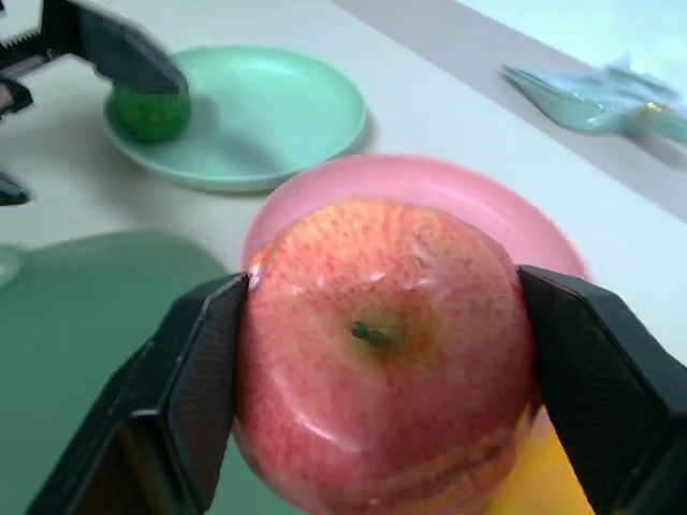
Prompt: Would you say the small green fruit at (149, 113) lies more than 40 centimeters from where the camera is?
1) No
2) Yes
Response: 1) No

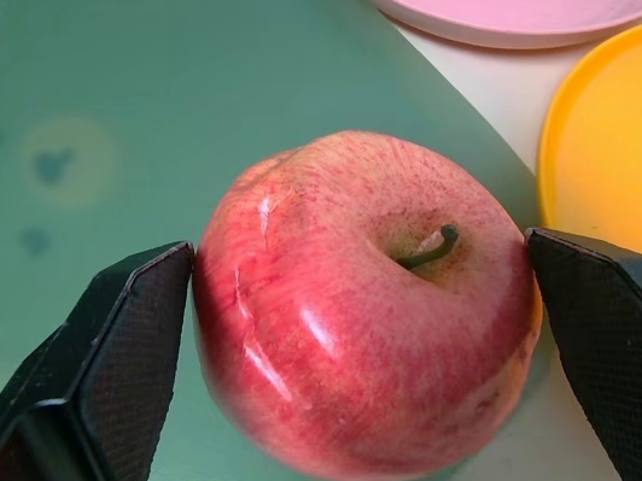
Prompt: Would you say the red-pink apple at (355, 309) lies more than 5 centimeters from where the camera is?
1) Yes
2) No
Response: 1) Yes

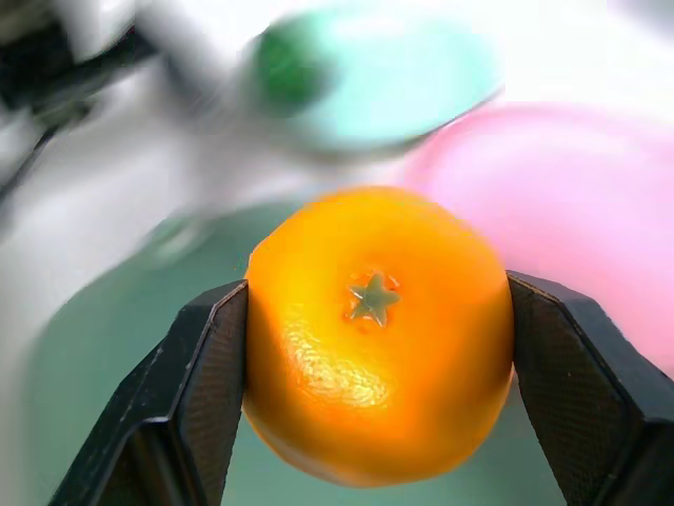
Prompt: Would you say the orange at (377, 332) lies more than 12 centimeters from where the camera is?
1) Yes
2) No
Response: 2) No

